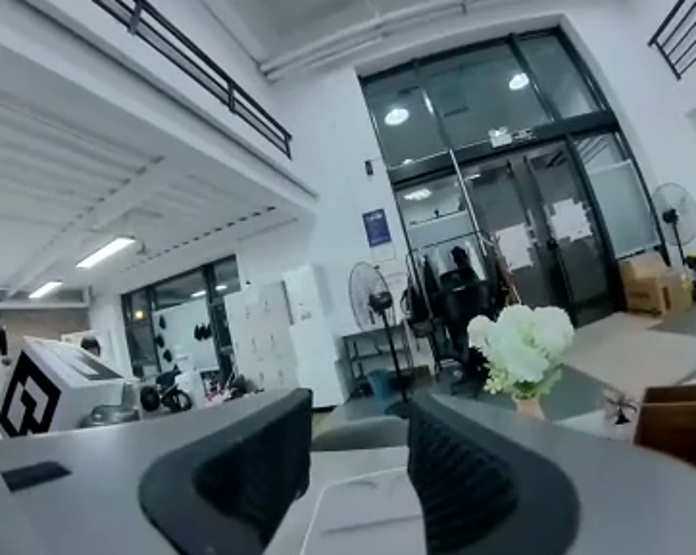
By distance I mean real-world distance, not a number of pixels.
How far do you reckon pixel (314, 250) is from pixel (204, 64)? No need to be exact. 2.5 m
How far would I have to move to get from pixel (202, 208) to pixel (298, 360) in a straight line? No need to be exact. 2.2 m
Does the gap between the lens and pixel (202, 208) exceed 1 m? Yes
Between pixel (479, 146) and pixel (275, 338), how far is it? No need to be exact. 3.6 m
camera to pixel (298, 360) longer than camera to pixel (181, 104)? Yes
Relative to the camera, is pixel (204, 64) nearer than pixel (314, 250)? Yes
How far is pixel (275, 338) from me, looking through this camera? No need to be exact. 3.5 m
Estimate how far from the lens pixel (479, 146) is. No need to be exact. 3.4 m
